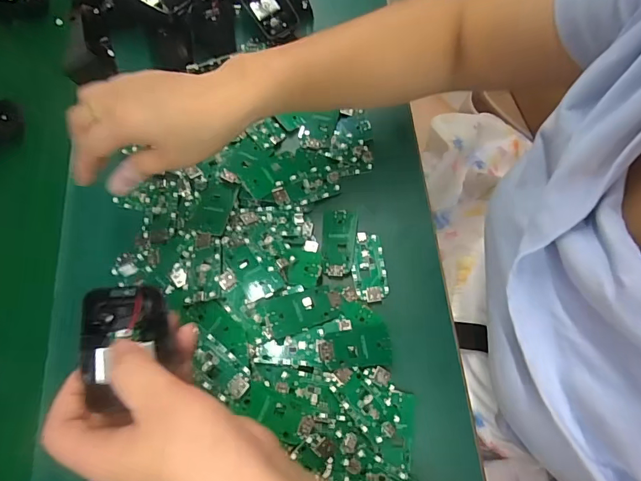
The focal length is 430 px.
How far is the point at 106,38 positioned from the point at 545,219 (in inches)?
19.55

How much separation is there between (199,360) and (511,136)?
19.55 inches

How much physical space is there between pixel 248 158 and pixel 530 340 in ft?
0.97

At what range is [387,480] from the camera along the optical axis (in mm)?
322

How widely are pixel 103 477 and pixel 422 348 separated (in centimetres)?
25.2

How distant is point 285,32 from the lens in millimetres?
474

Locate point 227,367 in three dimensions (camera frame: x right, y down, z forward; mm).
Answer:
(-70, 96, 327)

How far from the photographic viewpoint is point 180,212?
40.7 cm

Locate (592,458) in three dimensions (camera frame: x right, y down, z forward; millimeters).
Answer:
(121, 97, 184)

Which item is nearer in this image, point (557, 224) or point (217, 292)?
point (557, 224)

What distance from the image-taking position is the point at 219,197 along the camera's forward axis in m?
0.40

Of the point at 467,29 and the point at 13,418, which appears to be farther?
the point at 13,418

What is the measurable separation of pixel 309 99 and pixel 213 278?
0.529ft

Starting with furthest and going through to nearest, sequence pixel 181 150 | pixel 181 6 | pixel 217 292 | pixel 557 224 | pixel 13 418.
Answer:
pixel 181 6 > pixel 13 418 > pixel 217 292 > pixel 181 150 > pixel 557 224

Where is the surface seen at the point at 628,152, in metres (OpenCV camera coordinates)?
(0.143, -0.041, 0.192)

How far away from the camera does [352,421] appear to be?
331mm

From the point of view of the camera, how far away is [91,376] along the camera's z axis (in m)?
0.23

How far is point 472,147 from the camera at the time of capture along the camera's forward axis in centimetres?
55.3

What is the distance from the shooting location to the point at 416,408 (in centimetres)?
34.6

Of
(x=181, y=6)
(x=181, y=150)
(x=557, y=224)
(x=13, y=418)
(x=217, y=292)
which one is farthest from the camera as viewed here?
(x=181, y=6)

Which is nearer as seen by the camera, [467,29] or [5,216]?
[467,29]

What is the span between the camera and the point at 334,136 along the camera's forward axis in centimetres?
42.9

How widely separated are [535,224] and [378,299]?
17.0cm
